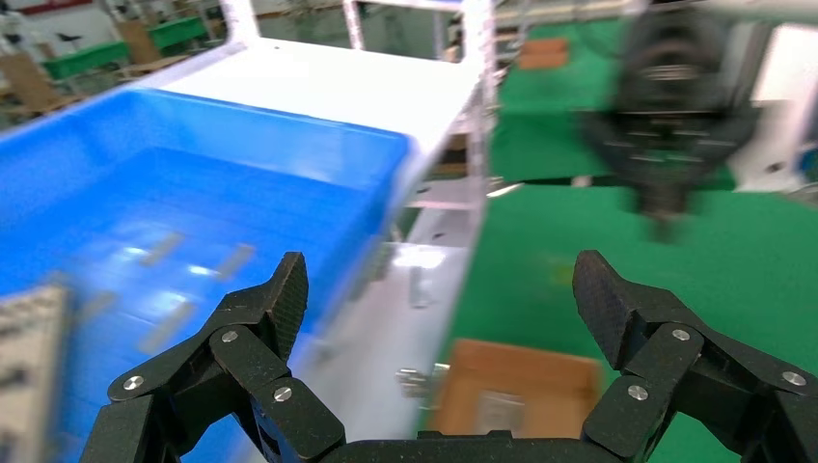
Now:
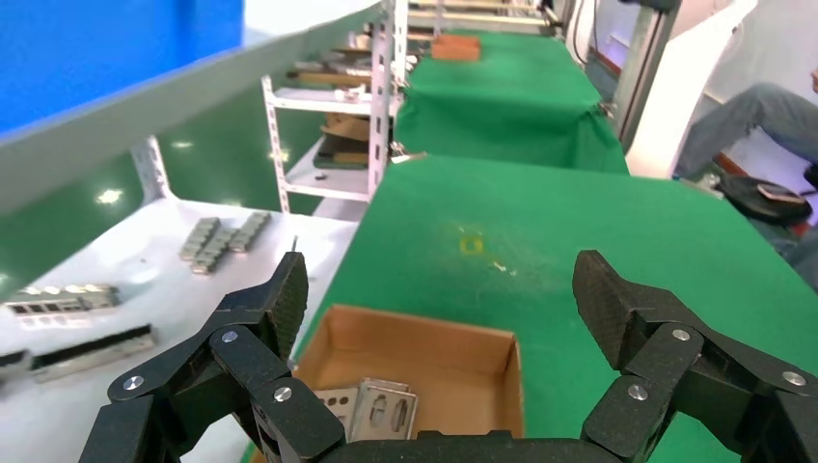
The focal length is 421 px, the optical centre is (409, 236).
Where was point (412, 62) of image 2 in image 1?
[500, 76]
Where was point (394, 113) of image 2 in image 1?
[486, 130]
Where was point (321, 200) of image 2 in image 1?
[423, 206]
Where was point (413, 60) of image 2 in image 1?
[501, 75]
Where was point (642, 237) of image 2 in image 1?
[728, 259]
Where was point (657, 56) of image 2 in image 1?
[771, 28]
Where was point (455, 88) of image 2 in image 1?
[544, 103]
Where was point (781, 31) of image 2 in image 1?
out of view
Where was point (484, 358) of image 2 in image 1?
[575, 379]
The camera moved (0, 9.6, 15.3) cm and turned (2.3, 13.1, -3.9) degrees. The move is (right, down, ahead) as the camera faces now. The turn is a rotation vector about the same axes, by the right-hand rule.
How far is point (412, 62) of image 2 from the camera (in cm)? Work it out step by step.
Same point in image 1: (500, 76)
Lens distortion: small
Without the rotation = (500, 76) rotated by (-2.3, -13.1, 3.9) degrees = (411, 102)
Disparity in y = 102 - 62 = 40 px
Pixels from centre = 102 - 236 = -134 px
Depth = (focal length * move down - pixels from centre * move ahead) / disparity = (421 * 9.6 - (-134) * 15.3) / 40 = (4041.6 - (-2050.2)) / 40 = 6091.8 / 40 = 152.3 cm
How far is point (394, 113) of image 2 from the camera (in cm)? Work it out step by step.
Same point in image 1: (486, 130)
Lens distortion: small
Without the rotation = (486, 130) rotated by (-2.3, -13.1, 3.9) degrees = (395, 152)
Disparity in y = 152 - 113 = 39 px
Pixels from centre = 152 - 236 = -84 px
Depth = (focal length * move down - pixels from centre * move ahead) / disparity = (421 * 9.6 - (-84) * 15.3) / 39 = (4041.6 - (-1285.2)) / 39 = 5326.8 / 39 = 136.6 cm
